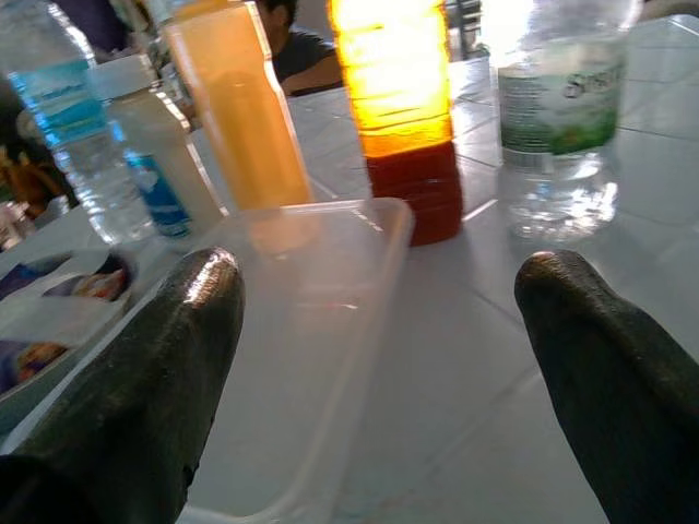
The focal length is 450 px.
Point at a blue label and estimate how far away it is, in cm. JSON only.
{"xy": [55, 92], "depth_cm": 33.0}
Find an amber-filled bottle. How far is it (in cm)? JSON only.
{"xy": [391, 40], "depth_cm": 22.7}
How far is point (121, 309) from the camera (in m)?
0.257
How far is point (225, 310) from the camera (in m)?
0.086
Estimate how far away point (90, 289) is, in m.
0.277
